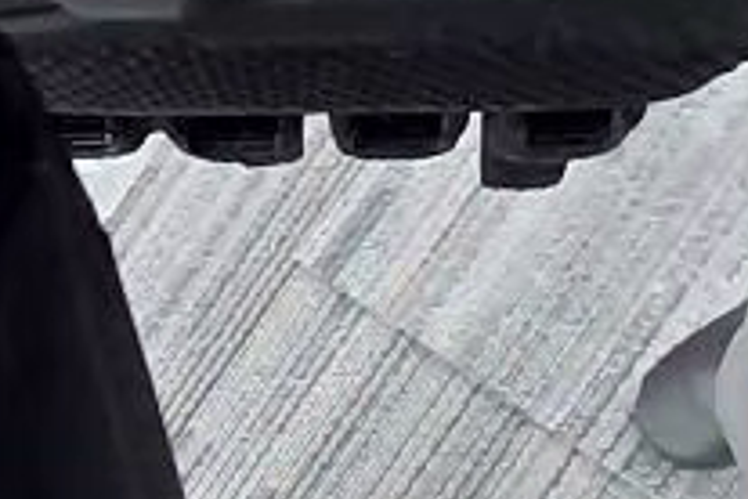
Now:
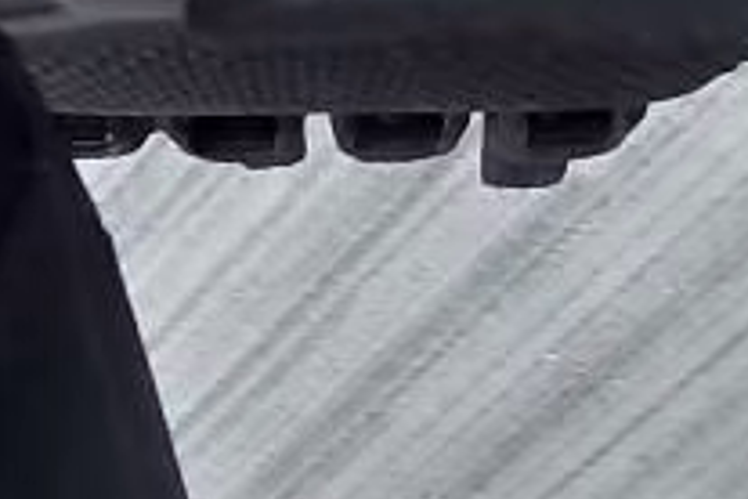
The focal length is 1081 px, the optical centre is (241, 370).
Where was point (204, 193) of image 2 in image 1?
out of view
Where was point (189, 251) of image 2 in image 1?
out of view
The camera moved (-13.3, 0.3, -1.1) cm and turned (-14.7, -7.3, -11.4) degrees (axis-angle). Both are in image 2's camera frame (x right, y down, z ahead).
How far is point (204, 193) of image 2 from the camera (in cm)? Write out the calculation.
In image 1: out of view, so can't triangulate
Depth ≈ 67.7 cm
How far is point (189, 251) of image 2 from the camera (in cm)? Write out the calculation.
In image 1: out of view, so can't triangulate
Depth ≈ 68.2 cm
